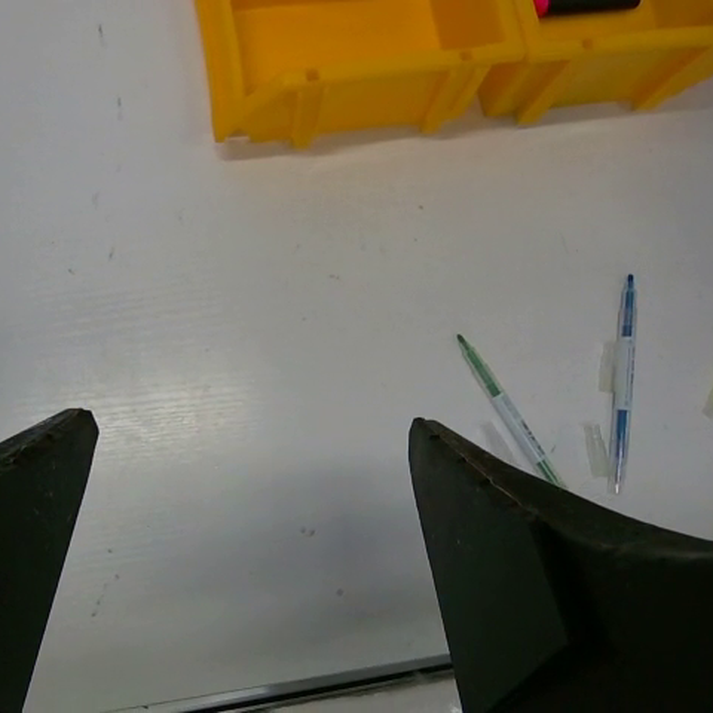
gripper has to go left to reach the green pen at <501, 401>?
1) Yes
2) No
2
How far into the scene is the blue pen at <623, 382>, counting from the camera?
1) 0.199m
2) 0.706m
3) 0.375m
3
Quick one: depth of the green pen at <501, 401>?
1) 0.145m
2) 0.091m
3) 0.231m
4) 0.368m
4
